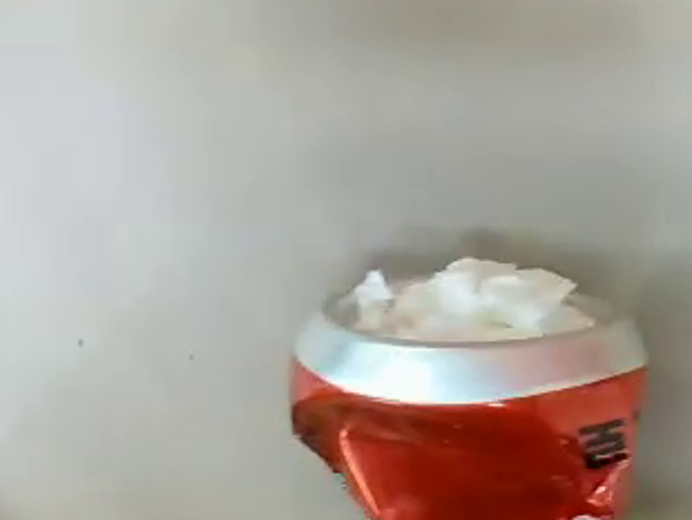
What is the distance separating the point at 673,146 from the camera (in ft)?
0.438

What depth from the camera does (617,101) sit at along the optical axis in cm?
13.5

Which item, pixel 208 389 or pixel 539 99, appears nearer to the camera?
pixel 539 99

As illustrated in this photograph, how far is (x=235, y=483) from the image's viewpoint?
6.31 inches

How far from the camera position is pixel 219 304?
0.515 feet

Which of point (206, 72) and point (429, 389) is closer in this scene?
point (429, 389)

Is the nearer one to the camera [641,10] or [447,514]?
[447,514]

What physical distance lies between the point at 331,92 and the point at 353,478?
73mm

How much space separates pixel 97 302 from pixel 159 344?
0.017 metres

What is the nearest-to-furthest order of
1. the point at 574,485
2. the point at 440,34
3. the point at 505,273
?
the point at 574,485 → the point at 505,273 → the point at 440,34

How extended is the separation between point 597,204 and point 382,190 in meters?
0.038

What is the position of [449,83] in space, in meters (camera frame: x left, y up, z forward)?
(-0.018, 0.032, 0.142)

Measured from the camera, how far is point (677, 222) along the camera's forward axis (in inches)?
5.30

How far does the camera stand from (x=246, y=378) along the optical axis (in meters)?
0.157

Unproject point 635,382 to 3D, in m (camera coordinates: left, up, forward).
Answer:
(-0.040, -0.017, 0.107)

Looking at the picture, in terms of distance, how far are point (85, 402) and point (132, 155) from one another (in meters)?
0.053

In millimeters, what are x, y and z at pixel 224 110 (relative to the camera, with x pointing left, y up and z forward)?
(23, 29, 153)

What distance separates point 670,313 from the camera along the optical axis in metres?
0.136

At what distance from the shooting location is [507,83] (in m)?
0.139

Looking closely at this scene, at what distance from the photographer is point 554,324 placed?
0.111 m

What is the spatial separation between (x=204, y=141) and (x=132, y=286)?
0.107ft

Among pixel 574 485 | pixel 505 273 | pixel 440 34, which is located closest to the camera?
pixel 574 485

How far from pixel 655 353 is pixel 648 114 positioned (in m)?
0.043
